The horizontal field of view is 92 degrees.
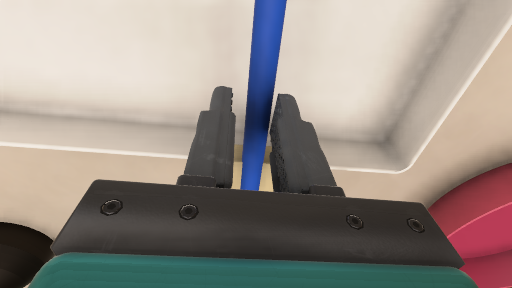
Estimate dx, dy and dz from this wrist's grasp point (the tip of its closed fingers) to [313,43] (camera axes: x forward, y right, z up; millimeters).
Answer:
(40, 47, 58)

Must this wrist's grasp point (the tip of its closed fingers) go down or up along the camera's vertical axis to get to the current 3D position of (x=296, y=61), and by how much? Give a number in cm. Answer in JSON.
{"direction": "up", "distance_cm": 4.7}

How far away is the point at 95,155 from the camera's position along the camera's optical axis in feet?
0.856

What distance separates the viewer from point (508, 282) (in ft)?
1.283

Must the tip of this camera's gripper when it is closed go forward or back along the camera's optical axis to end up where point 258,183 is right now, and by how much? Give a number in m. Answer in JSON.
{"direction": "forward", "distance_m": 0.034}

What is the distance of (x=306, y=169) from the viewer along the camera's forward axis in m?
0.094

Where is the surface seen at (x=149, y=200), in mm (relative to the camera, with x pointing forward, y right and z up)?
(61, -26, -14)

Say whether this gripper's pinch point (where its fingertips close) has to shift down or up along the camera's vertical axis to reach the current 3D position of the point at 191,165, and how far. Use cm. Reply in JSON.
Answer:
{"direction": "down", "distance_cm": 2.8}

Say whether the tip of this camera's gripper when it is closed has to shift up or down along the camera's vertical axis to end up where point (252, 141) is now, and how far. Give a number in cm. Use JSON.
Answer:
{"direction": "down", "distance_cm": 1.9}

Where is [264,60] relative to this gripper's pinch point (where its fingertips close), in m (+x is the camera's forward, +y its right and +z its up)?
(-0.020, 0.007, 0.024)

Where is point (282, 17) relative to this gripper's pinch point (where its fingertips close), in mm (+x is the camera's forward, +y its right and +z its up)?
(-29, 16, 43)

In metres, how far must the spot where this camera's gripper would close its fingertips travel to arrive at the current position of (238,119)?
0.082

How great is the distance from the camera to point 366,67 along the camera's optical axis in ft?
0.676

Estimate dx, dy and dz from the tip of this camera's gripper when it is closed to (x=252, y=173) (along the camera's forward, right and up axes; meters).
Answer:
(0.025, 0.000, -0.042)

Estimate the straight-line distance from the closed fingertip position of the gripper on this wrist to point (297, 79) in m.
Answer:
0.078

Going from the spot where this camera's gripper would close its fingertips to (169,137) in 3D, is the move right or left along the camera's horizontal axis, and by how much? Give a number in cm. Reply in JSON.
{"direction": "left", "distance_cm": 7.3}

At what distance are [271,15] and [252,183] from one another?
0.365ft

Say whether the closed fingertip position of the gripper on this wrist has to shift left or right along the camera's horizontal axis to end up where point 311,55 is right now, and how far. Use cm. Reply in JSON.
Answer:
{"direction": "right", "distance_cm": 4.7}
